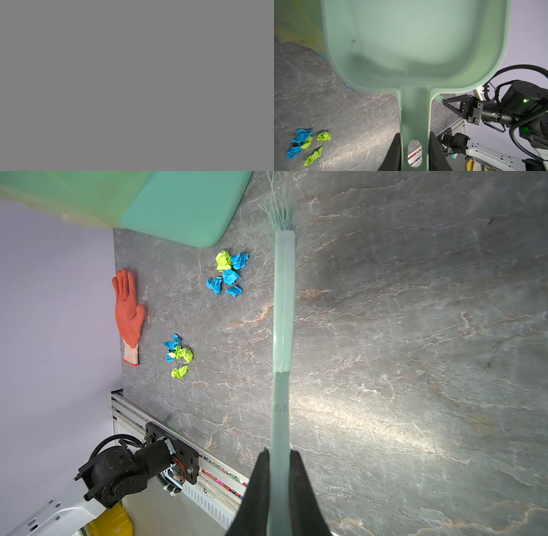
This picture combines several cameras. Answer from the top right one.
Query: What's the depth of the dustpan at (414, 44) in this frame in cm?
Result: 8.8 cm
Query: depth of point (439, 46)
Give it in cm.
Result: 8.7 cm
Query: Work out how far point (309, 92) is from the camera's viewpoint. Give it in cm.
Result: 25.5 cm
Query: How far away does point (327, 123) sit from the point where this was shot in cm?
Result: 27.1 cm
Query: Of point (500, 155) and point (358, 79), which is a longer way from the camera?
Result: point (500, 155)
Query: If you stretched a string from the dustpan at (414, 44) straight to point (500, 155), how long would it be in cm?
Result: 57.6 cm
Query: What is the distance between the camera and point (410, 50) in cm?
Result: 9.0 cm
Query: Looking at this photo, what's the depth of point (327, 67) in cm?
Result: 28.4 cm
